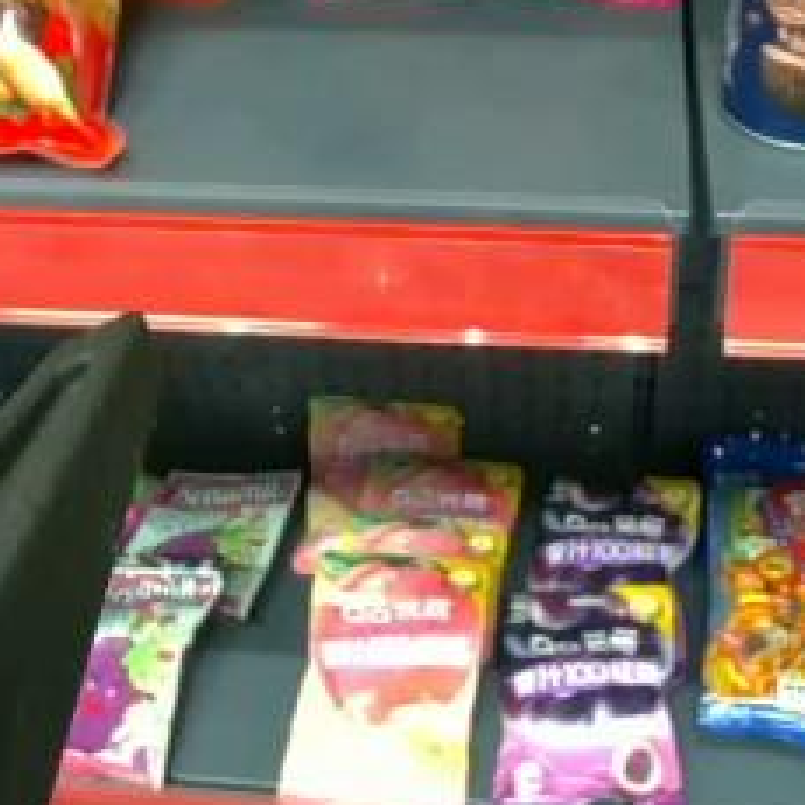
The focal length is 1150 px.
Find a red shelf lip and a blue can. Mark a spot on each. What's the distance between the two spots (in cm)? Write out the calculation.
Red shelf lip: at (229, 274), depth: about 39.9 cm
Blue can: at (789, 75), depth: about 40.7 cm
Offset in the image plane: about 20.8 cm
Depth offset = 40.7 - 39.9 = 0.8 cm
Total distance = sqrt(offset in the image plane^2 + depth offset^2) = sqrt(20.8^2 + 0.8^2) = 20.8 cm
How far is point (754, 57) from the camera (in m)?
0.414
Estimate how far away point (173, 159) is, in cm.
41.7
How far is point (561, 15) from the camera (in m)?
0.510
